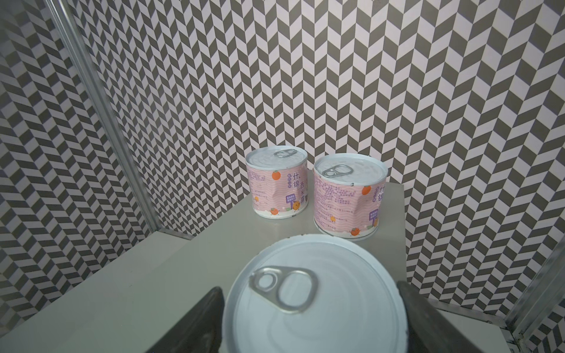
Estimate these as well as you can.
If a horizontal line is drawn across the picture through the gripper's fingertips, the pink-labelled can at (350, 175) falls above it.
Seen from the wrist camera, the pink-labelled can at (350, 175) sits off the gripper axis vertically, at 1cm up.
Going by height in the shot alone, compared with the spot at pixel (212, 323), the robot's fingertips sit higher.
